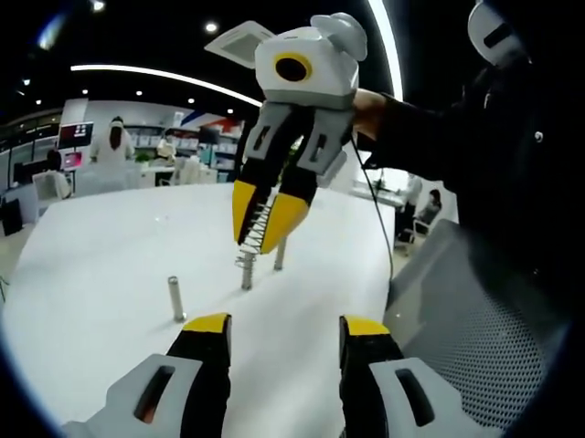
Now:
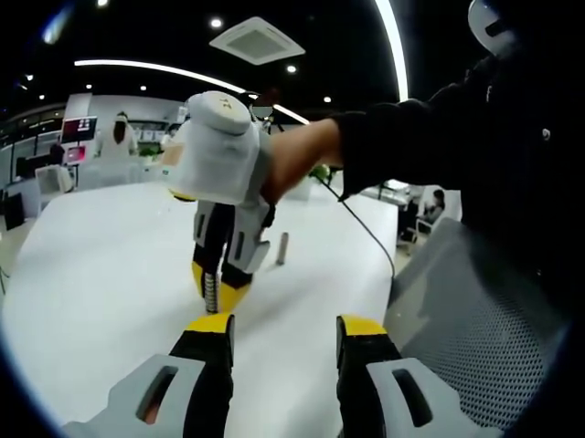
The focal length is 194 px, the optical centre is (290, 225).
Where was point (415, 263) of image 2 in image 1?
[414, 263]
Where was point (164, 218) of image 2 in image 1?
[163, 224]
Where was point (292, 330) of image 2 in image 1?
[293, 333]
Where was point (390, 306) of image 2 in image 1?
[389, 307]
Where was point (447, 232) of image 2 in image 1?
[445, 232]
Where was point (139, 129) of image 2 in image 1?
[135, 134]
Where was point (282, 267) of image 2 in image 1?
[281, 272]
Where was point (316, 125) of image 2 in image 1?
moved
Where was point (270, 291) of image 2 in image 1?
[268, 294]
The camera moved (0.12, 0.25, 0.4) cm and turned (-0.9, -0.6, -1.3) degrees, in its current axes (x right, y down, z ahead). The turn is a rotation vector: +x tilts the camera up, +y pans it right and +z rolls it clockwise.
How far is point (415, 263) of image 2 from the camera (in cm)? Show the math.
Same point in image 1: (414, 263)
Lens distortion: too large to triangulate
Depth by eye ≈ 30.6 cm
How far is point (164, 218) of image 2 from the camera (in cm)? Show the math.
Same point in image 1: (163, 224)
Lens distortion: too large to triangulate
Depth by eye ≈ 44.1 cm
